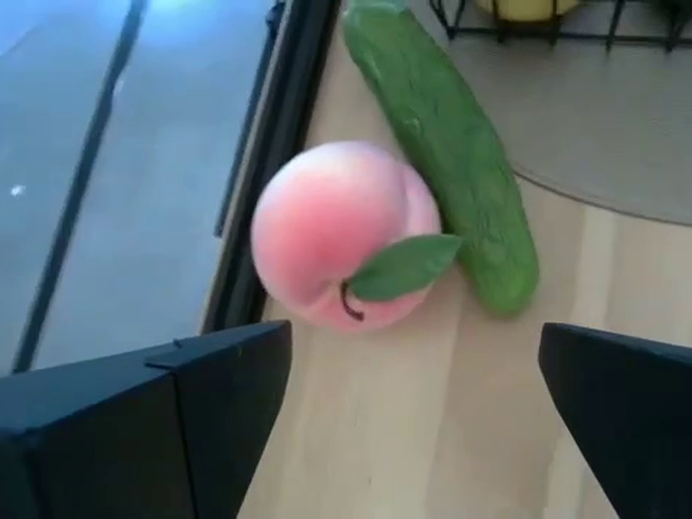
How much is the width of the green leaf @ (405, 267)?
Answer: Width-wise, the green leaf @ (405, 267) comes in at 18 mm.
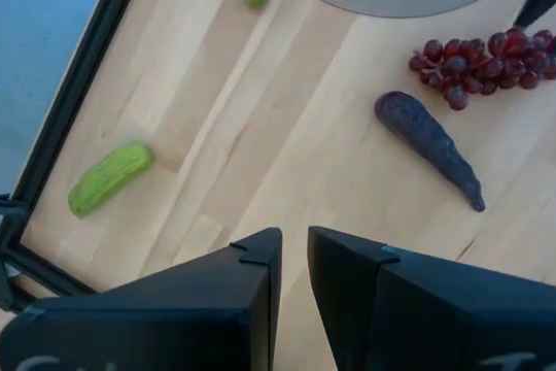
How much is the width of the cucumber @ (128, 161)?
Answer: Width-wise, the cucumber @ (128, 161) comes in at 36 mm.
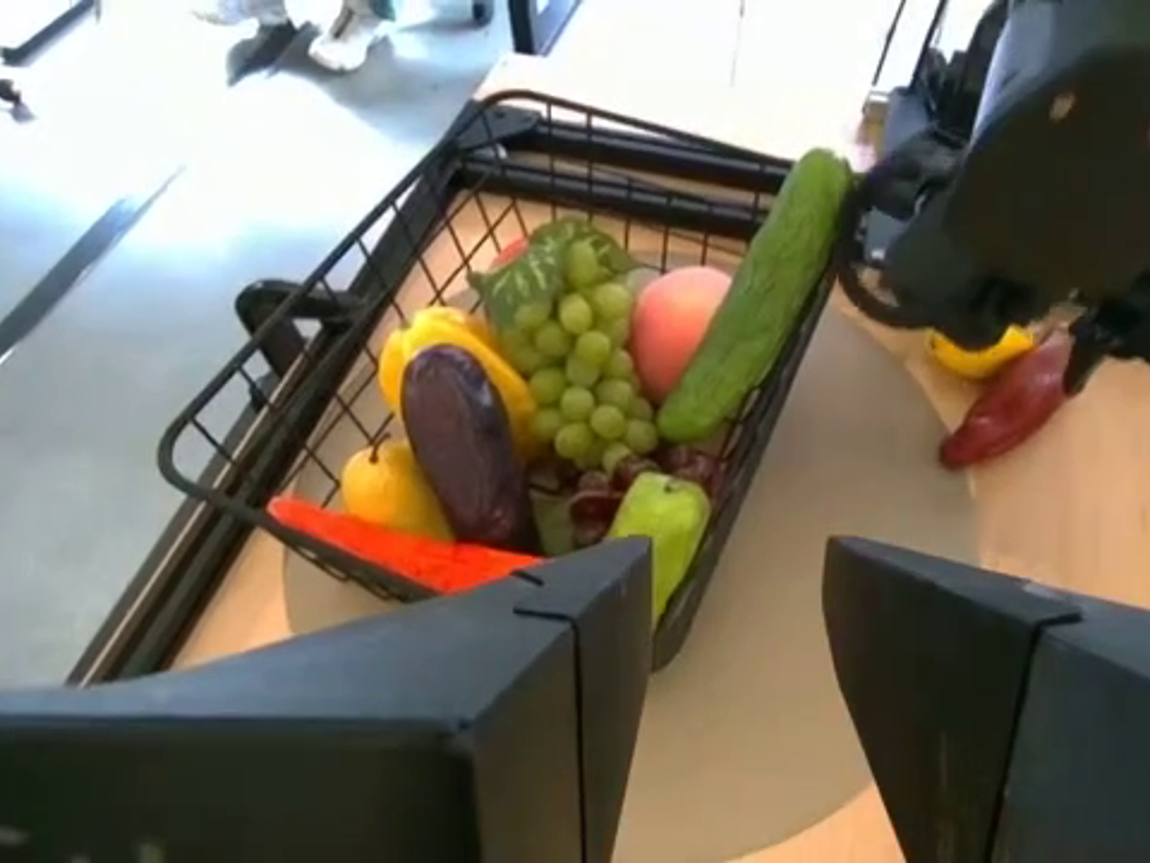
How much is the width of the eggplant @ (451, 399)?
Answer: Width-wise, the eggplant @ (451, 399) comes in at 41 mm.
